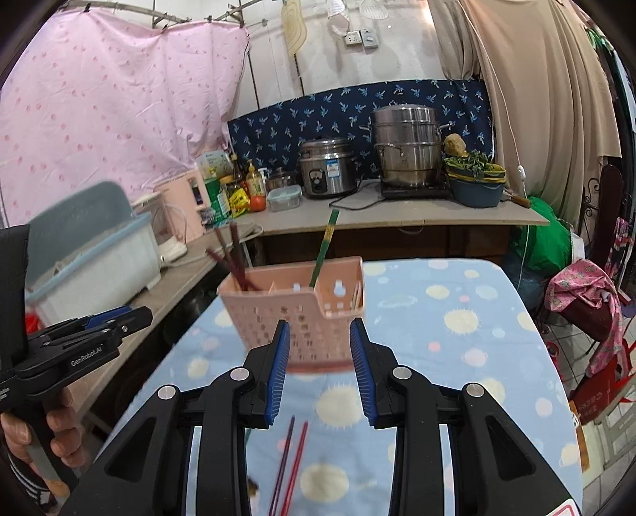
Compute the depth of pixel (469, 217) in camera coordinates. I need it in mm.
664 mm
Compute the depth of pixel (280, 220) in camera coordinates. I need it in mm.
904 mm
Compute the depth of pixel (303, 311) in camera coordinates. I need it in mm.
282 mm
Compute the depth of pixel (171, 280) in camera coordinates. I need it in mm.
551 mm
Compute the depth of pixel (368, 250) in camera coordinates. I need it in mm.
881 mm
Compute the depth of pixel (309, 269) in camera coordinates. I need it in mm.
324 mm
